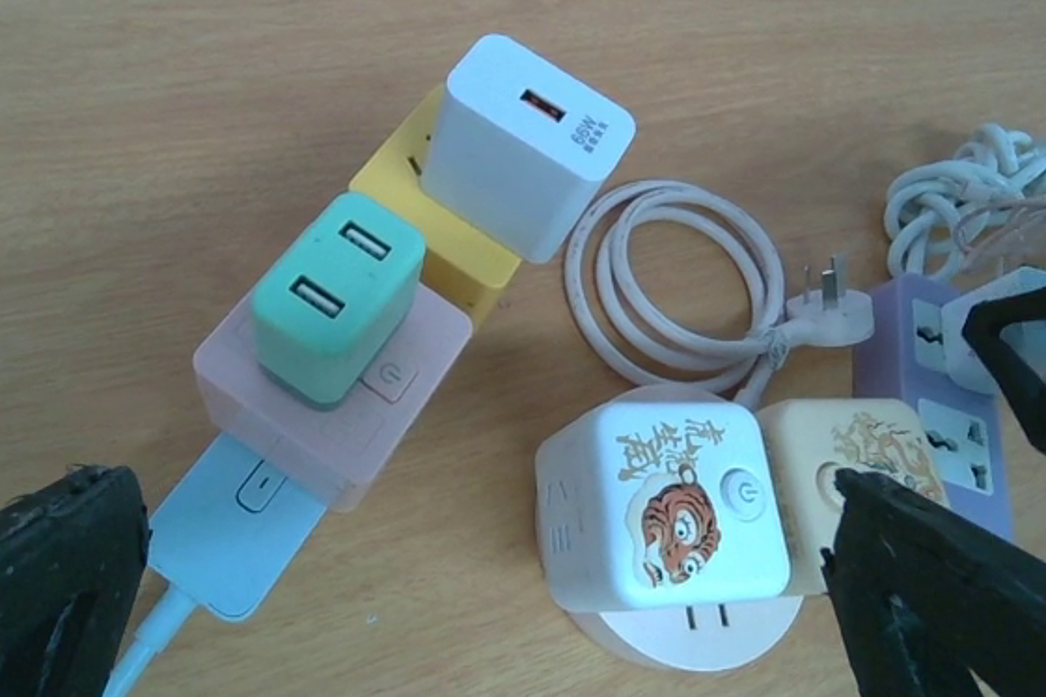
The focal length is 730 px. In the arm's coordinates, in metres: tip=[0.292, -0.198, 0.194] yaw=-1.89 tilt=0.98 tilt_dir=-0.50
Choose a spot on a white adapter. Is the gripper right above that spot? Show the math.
White adapter: at (530, 142)
Where the gripper would land: (345, 598)
Error right in the picture ≈ 0.025 m
Error up in the picture ≈ 0.101 m
Picture right, in the arm's axes = (cos(yaw), sin(yaw)) = (cos(-1.89), sin(-1.89)) = (-0.314, -0.949)
Picture up, in the arm's axes = (-sin(yaw), cos(yaw)) = (0.949, -0.314)
Move = error right × picture right + error up × picture up = 0.025 × (-0.314, -0.949) + 0.101 × (0.949, -0.314) = (0.088, -0.055) m
Goal = tip + move = (0.292, -0.198) + (0.088, -0.055) = (0.380, -0.253) m
Distance to move = √(0.088² + (-0.055)²) = 0.104 m
Lined up (within 0.02 m)? 0.104 ≥ 0.02, so no
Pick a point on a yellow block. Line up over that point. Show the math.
Yellow block: at (468, 269)
Where the gripper would land: (345, 598)
Error right in the picture ≈ 0.020 m
Error up in the picture ≈ 0.088 m
Picture right, in the arm's axes = (cos(yaw), sin(yaw)) = (cos(-1.89), sin(-1.89)) = (-0.314, -0.949)
Picture up, in the arm's axes = (-sin(yaw), cos(yaw)) = (0.949, -0.314)
Move = error right × picture right + error up × picture up = 0.020 × (-0.314, -0.949) + 0.088 × (0.949, -0.314) = (0.077, -0.047) m
Goal = tip + move = (0.292, -0.198) + (0.077, -0.047) = (0.369, -0.245) m
Distance to move = √(0.077² + (-0.047)²) = 0.090 m
Already lined up (within 0.02 m)? 0.090 ≥ 0.02, so no
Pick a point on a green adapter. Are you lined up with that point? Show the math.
Green adapter: at (330, 300)
Where the gripper would land: (345, 598)
Error right in the picture ≈ -0.021 m
Error up in the picture ≈ 0.053 m
Picture right, in the arm's axes = (cos(yaw), sin(yaw)) = (cos(-1.89), sin(-1.89)) = (-0.314, -0.949)
Picture up, in the arm's axes = (-sin(yaw), cos(yaw)) = (0.949, -0.314)
Move = error right × picture right + error up × picture up = -0.021 × (-0.314, -0.949) + 0.053 × (0.949, -0.314) = (0.057, 0.003) m
Goal = tip + move = (0.292, -0.198) + (0.057, 0.003) = (0.349, -0.195) m
Distance to move = √(0.057² + 0.003²) = 0.057 m
Lined up (within 0.02 m)? 0.057 ≥ 0.02, so no
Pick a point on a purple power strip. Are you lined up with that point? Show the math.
Purple power strip: at (899, 362)
Where the gripper would land: (345, 598)
Error right in the picture ≈ 0.230 m
Error up in the picture ≈ 0.099 m
Picture right, in the arm's axes = (cos(yaw), sin(yaw)) = (cos(-1.89), sin(-1.89)) = (-0.314, -0.949)
Picture up, in the arm's axes = (-sin(yaw), cos(yaw)) = (0.949, -0.314)
Move = error right × picture right + error up × picture up = 0.230 × (-0.314, -0.949) + 0.099 × (0.949, -0.314) = (0.022, -0.249) m
Goal = tip + move = (0.292, -0.198) + (0.022, -0.249) = (0.314, -0.447) m
Distance to move = √(0.022² + (-0.249)²) = 0.250 m
Lined up (within 0.02 m)? 0.250 ≥ 0.02, so no
